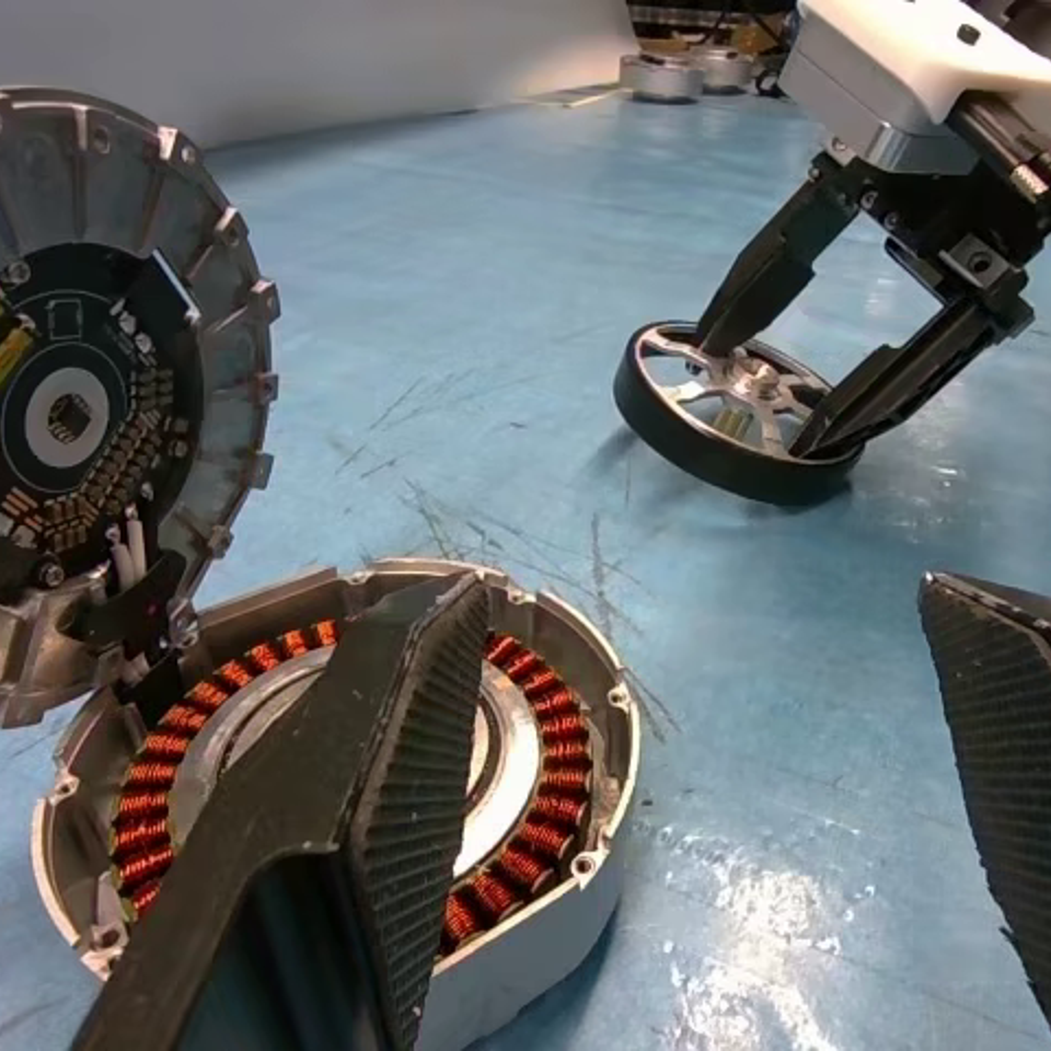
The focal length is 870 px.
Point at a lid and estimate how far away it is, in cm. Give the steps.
Location: (104, 384)
Opposite edges: (105, 104), (105, 679)
Size in pixels = 679 - 104 = 575 px
Real size ≈ 8.8 cm
Distance from the camera = focal length · real size / size in pixels = 870 · 8.8 / 575 = 13.3 cm
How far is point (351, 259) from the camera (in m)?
0.446
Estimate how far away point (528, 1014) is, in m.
0.136
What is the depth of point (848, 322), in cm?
39.9
